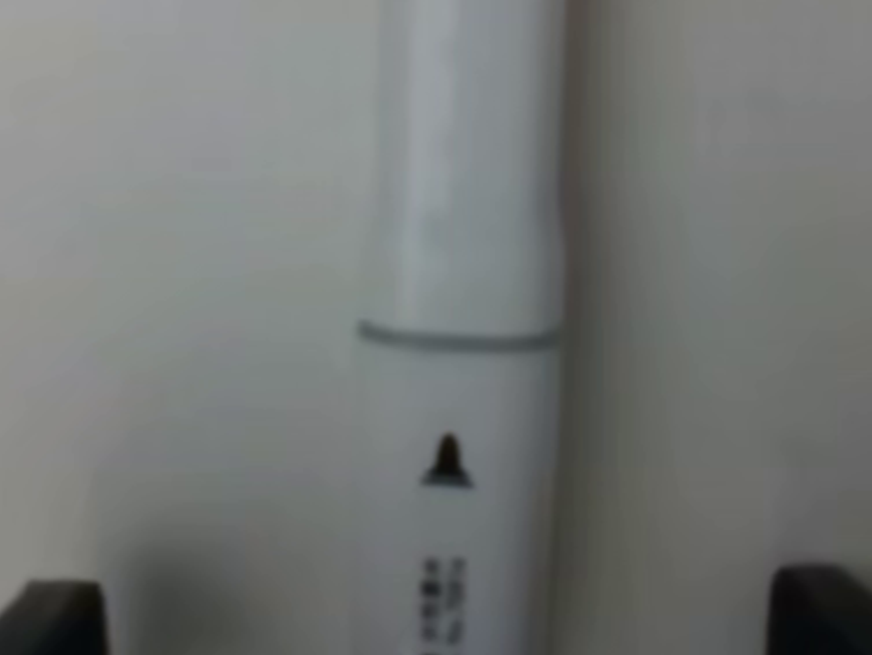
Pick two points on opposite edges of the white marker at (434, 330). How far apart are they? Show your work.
Physical size ≈ 1.6 cm
Opposite edges: (358, 327), (564, 336)
Size in the image = √((564 − 358)² + (336 − 327)²) = 206 px
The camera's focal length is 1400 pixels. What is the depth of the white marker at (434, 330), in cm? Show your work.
Depth = focal length × physical size / size in the image = 1400 × 1.6 / 206 = 10.9 cm
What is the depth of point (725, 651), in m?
0.13
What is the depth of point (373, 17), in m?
0.12
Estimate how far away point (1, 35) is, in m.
0.12
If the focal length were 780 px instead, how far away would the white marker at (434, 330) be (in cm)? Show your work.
Depth = focal length × physical size / size in the image = 780 × 1.6 / 206 = 6.1 cm
